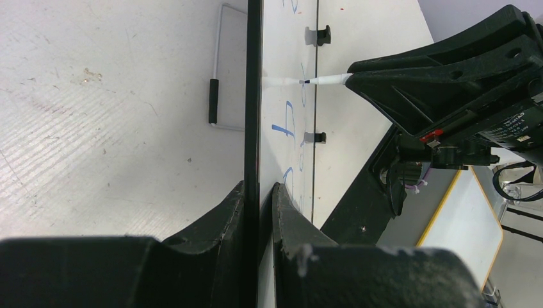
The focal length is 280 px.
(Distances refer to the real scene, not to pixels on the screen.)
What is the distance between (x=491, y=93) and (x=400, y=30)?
418 millimetres

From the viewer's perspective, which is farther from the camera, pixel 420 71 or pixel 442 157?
pixel 442 157

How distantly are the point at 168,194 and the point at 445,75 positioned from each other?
0.926ft

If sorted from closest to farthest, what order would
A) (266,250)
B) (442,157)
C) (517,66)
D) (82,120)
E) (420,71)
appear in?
(266,250)
(517,66)
(420,71)
(82,120)
(442,157)

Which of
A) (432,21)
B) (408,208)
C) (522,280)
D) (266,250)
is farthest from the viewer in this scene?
(522,280)

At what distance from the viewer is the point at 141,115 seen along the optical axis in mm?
290

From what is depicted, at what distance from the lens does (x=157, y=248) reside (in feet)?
0.128

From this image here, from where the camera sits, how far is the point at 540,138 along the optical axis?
0.221 meters

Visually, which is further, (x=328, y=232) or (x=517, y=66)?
(x=328, y=232)

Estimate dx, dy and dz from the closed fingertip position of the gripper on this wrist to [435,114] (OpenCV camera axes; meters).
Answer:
(0.143, -0.053, 0.079)

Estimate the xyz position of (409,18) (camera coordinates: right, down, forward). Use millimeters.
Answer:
(285, -284, 560)

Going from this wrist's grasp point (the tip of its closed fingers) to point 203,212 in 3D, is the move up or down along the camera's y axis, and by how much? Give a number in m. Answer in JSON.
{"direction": "down", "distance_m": 0.048}

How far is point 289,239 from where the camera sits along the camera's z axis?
0.255ft

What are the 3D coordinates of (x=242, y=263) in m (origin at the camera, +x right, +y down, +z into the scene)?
(-0.011, 0.042, 0.110)

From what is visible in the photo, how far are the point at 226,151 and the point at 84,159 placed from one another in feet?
0.488

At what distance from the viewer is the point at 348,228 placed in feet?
1.529

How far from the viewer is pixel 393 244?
0.545 m

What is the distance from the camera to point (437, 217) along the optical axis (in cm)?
62.9

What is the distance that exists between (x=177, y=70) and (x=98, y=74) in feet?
0.257

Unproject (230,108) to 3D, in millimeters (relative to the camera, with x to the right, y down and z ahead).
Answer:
(-49, -61, 346)

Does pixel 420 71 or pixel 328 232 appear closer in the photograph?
pixel 420 71

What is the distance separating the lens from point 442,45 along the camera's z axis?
8.58 inches

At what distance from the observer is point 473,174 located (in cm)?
71.8

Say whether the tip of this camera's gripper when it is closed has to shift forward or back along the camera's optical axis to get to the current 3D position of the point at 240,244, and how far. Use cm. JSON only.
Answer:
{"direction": "back", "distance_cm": 4.2}

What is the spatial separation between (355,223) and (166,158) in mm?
332

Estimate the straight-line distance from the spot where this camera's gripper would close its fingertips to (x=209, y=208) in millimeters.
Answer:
201

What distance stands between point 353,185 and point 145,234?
32.9cm
